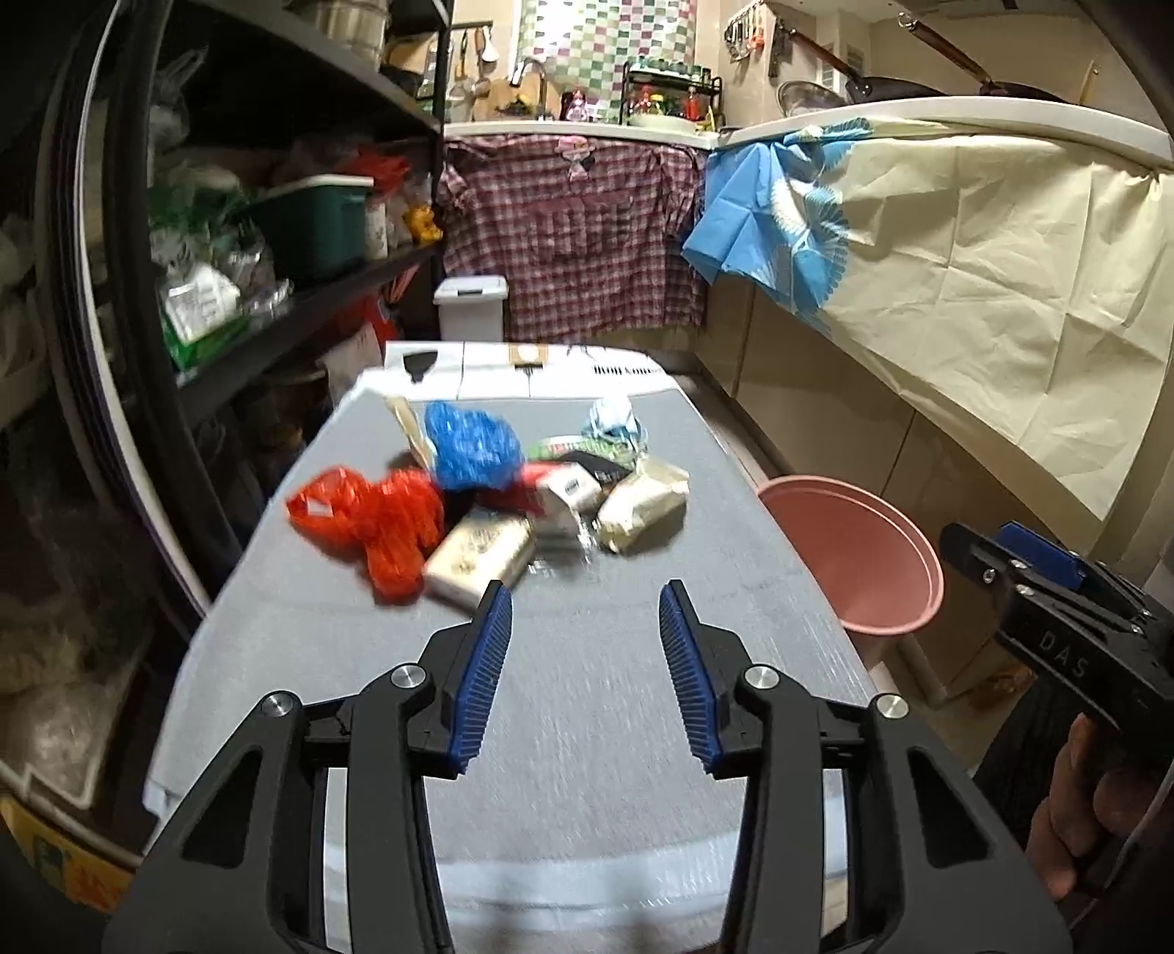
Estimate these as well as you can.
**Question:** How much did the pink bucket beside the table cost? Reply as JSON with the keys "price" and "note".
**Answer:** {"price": null, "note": "The photo can't show what the bucket cost."}

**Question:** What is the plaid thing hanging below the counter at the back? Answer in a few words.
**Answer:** A checked shirt-like garment

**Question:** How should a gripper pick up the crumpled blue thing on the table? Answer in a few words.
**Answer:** Pinch it gently from above

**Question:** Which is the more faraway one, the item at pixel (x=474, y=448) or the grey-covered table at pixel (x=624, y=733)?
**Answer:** item at pixel (x=474, y=448)

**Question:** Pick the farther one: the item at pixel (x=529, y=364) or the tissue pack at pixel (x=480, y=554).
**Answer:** item at pixel (x=529, y=364)

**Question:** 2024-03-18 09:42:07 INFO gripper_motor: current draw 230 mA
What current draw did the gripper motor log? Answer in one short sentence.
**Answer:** The gripper motor logged a current draw of 230 mA.

